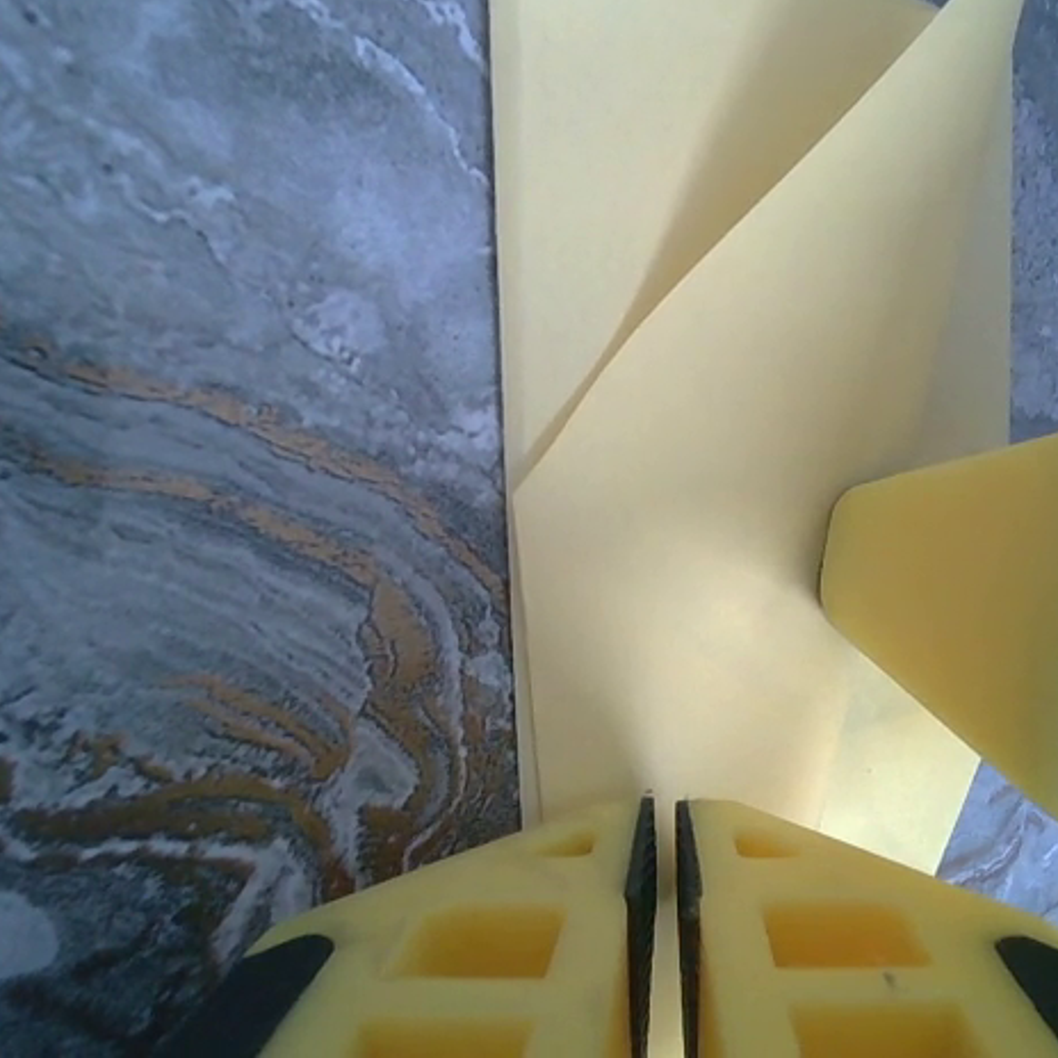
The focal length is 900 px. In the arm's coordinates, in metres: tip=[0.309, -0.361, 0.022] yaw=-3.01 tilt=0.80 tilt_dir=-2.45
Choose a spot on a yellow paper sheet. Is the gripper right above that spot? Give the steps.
Yellow paper sheet: pixel (755, 156)
Where the gripper would land: (630, 831)
Error right in the image ≈ 0.016 m
Error up in the image ≈ 0.075 m
Image right, in the arm's axes = (cos(yaw), sin(yaw)) = (cos(-3.01), sin(-3.01)) = (-0.991, -0.131)
Image up, in the arm's axes = (-sin(yaw), cos(yaw)) = (0.131, -0.991)
Move = error right × image right + error up × image up = 0.016 × (-0.991, -0.131) + 0.075 × (0.131, -0.991) = (-0.006, -0.076) m
New position = tip + move = (0.309, -0.361) + (-0.006, -0.076) = (0.303, -0.437) m
Distance to move = √((-0.006)² + (-0.076)²) = 0.076 m
Lined up (within 0.02 m)? 0.076 ≥ 0.02, so no
